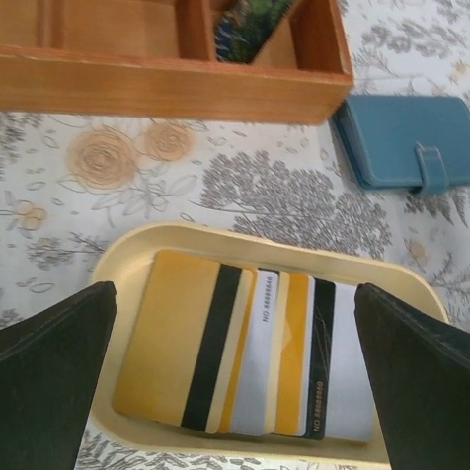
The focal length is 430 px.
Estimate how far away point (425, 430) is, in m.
0.095
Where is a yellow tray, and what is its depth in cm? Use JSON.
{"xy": [229, 247], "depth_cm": 22.9}
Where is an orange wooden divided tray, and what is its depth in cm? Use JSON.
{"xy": [55, 54], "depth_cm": 20.7}
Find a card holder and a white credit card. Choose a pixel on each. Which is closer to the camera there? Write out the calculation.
Card holder: pixel (410, 138), depth ≈ 28.5 cm
White credit card: pixel (253, 398), depth ≈ 21.6 cm
Comparison: 21.6 < 28.5
Closer: white credit card
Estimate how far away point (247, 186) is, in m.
0.269
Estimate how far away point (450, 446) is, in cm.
8.3
